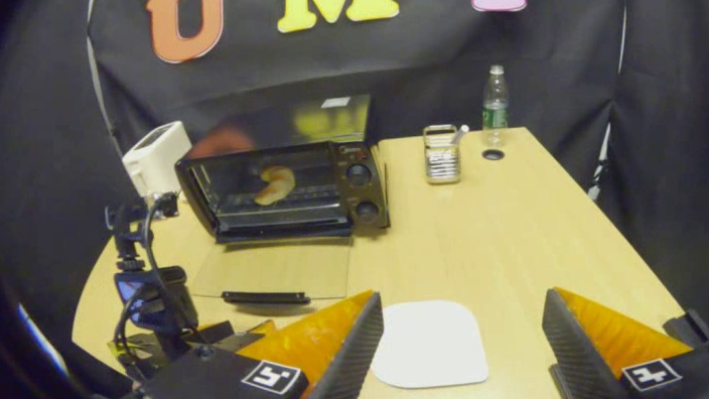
Depth to the white plate at (429, 344), please. In meters, please.
Answer:
0.354 m
What's the distance between the point at (576, 308) and the point at (443, 329) in meters?
Answer:
0.301 m
Compared with the point at (574, 232), is the black electric oven at (283, 187) farther from the camera? True or false?
Answer:
true
